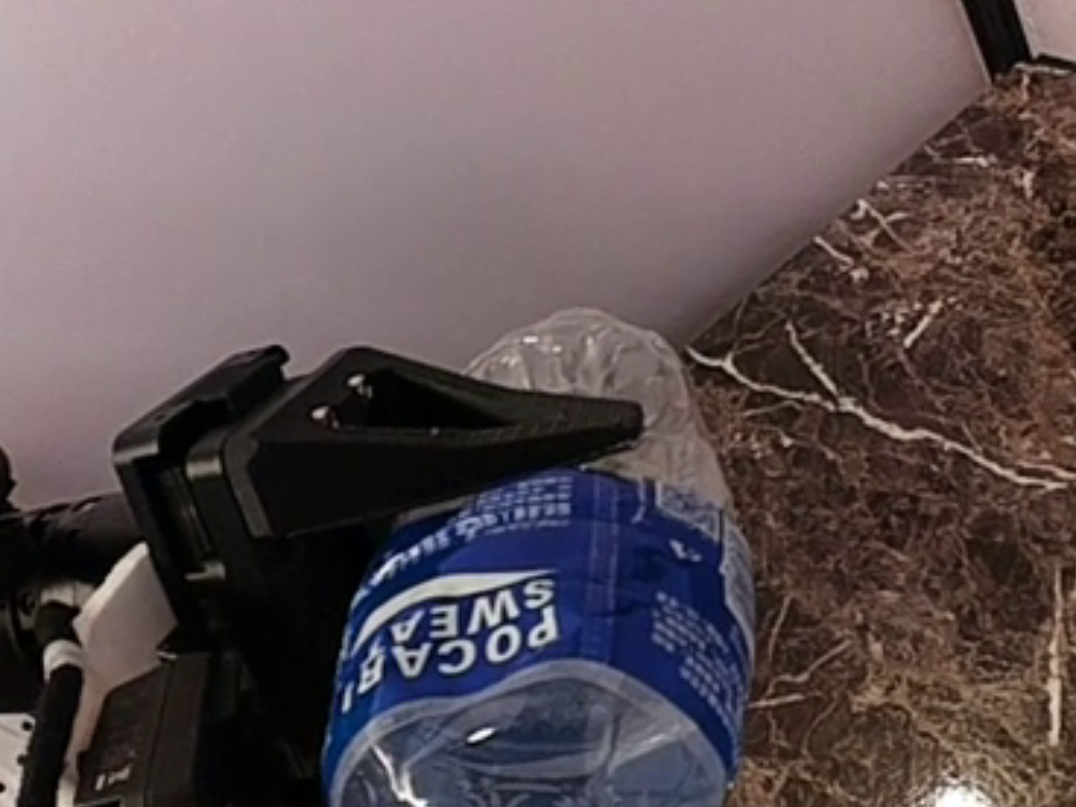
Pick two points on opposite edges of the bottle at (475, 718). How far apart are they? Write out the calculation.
Physical size ≈ 5.9 cm
Opposite edges: (333, 697), (735, 757)
Apparent size = √((735 - 333)² + (757 - 697)²) = 406 px
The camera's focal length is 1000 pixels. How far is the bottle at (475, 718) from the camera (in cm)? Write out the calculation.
Distance from the camera = focal length · physical size / apparent size = 1000 · 5.9 / 406 = 14.5 cm
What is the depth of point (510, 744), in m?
0.13
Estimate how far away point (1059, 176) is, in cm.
56.7
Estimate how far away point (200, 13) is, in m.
0.49
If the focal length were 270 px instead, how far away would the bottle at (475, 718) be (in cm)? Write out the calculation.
Distance from the camera = focal length · physical size / apparent size = 270 · 5.9 / 406 = 3.9 cm
